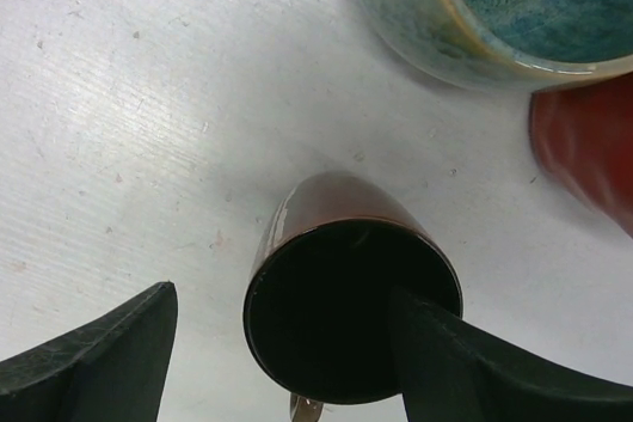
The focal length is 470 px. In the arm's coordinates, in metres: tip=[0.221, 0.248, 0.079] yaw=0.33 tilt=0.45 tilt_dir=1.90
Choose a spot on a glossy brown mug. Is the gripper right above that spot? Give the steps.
Glossy brown mug: at (339, 244)
Where the gripper would land: (284, 208)
Gap right in the picture ≈ 0.025 m
Gap up in the picture ≈ -0.015 m
Picture right, in the arm's axes = (cos(yaw), sin(yaw)) = (cos(0.33), sin(0.33)) = (0.946, 0.324)
Picture up, in the arm's axes = (-sin(yaw), cos(yaw)) = (-0.324, 0.946)
Move = gap right * picture right + gap up * picture up = 0.025 * (0.946, 0.324) + (-0.015) * (-0.324, 0.946) = (0.029, -0.006) m
Target = tip + move = (0.221, 0.248) + (0.029, -0.006) = (0.250, 0.242) m
Length of the move = sqrt(0.029^2 + (-0.006)^2) = 0.030 m
Lined up (within 0.02 m)? 0.030 >= 0.02, so no
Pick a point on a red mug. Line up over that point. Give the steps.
Red mug: at (602, 136)
Where the gripper would land: (284, 208)
Gap right in the picture ≈ 0.102 m
Gap up in the picture ≈ 0.047 m
Picture right, in the arm's axes = (cos(yaw), sin(yaw)) = (cos(0.33), sin(0.33)) = (0.946, 0.324)
Picture up, in the arm's axes = (-sin(yaw), cos(yaw)) = (-0.324, 0.946)
Move = gap right * picture right + gap up * picture up = 0.102 * (0.946, 0.324) + 0.047 * (-0.324, 0.946) = (0.081, 0.078) m
Target = tip + move = (0.221, 0.248) + (0.081, 0.078) = (0.302, 0.326) m
Length of the move = sqrt(0.081^2 + 0.078^2) = 0.112 m
Lined up before moving (within 0.02 m)? 0.112 >= 0.02, so no
